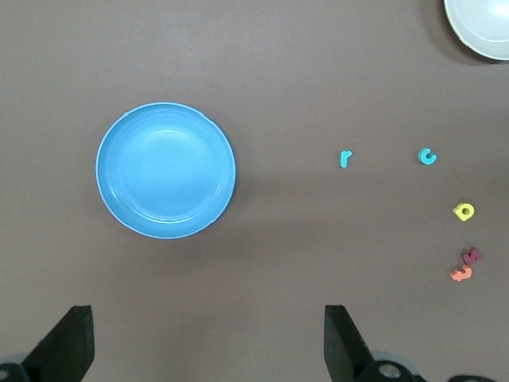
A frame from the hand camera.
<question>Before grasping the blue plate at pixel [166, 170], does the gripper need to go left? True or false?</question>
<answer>True.</answer>
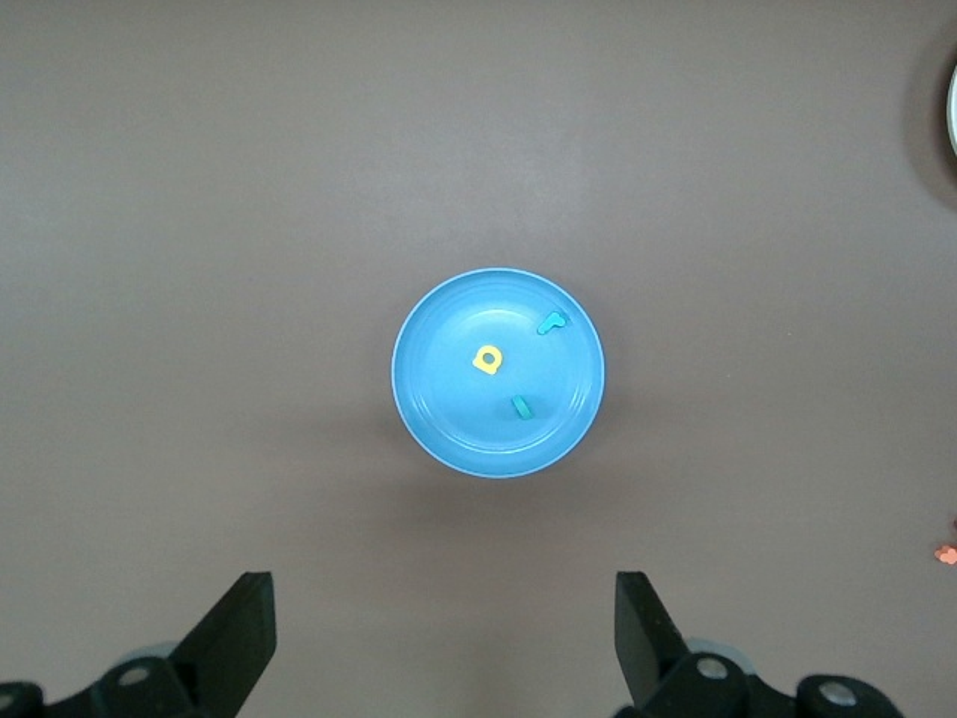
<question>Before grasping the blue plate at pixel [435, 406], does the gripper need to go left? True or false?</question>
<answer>True.</answer>
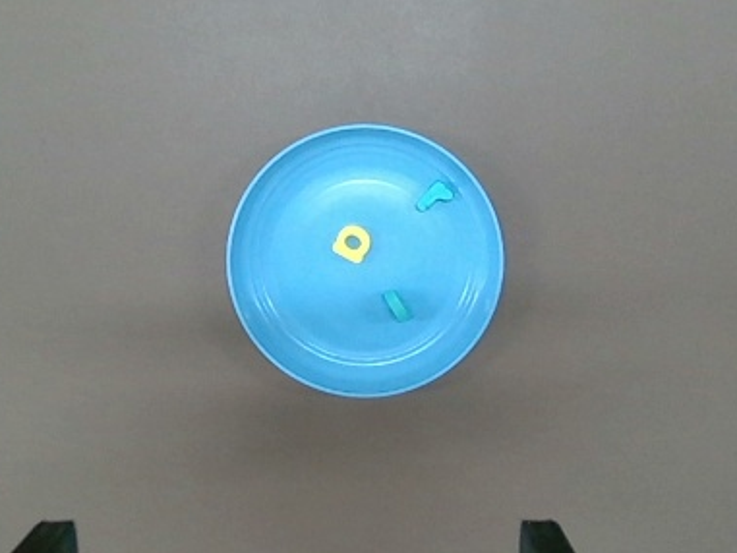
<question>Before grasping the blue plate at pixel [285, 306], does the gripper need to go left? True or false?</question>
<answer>True.</answer>
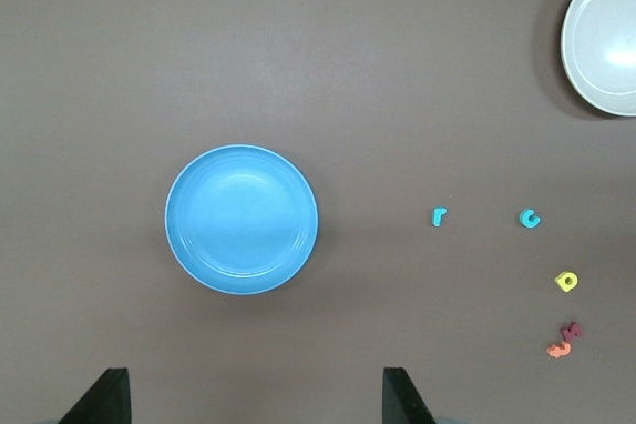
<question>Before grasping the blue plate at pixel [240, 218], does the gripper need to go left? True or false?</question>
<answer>True.</answer>
